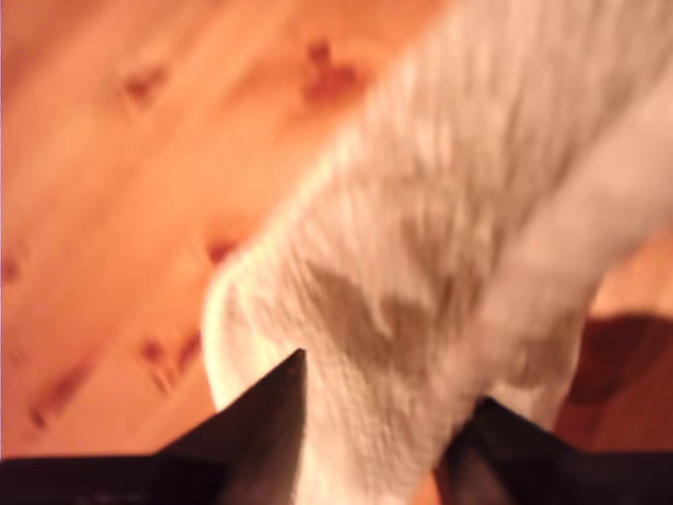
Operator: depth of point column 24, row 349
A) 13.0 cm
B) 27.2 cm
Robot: B
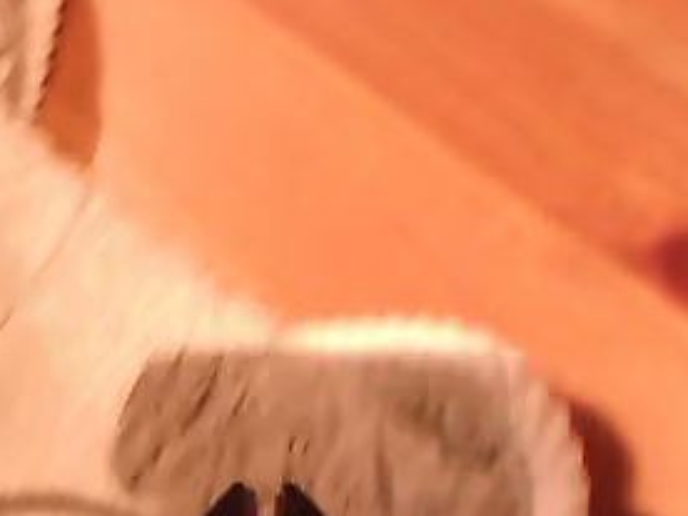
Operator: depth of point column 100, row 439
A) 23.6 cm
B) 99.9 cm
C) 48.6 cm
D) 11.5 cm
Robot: A
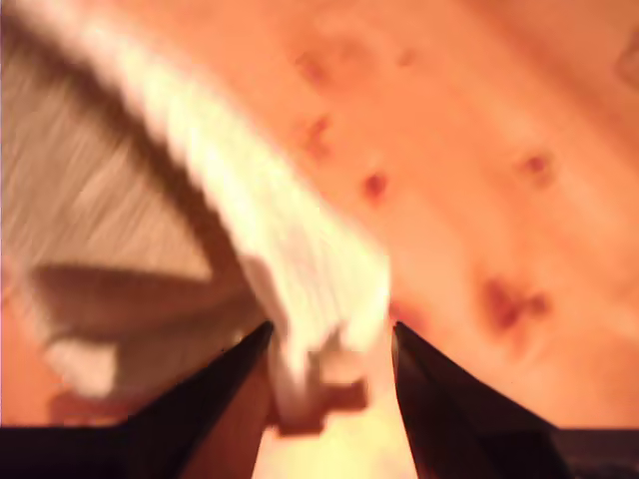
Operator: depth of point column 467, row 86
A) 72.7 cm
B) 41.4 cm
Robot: B
